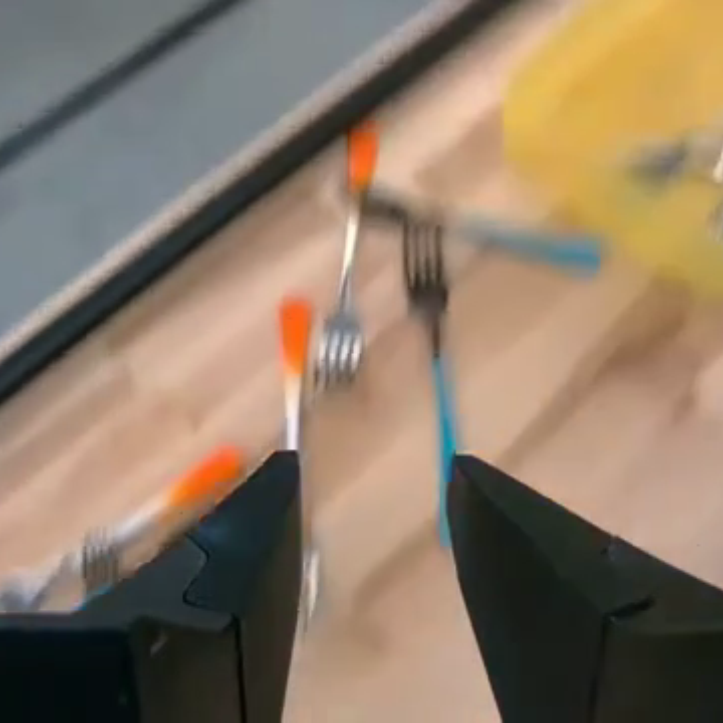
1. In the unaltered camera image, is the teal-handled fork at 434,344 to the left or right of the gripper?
right
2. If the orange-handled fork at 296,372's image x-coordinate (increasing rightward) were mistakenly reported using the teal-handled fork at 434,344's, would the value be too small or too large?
too large
